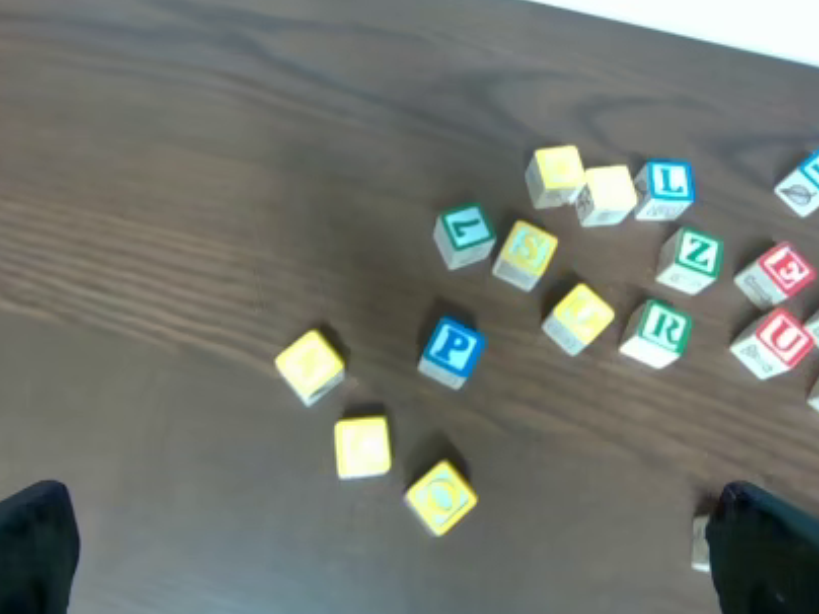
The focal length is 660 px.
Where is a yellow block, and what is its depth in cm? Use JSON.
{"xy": [363, 448], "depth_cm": 37.7}
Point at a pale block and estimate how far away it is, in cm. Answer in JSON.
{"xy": [607, 199], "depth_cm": 44.3}
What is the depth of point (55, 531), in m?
0.092
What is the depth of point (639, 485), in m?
0.407
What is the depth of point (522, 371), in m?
0.429
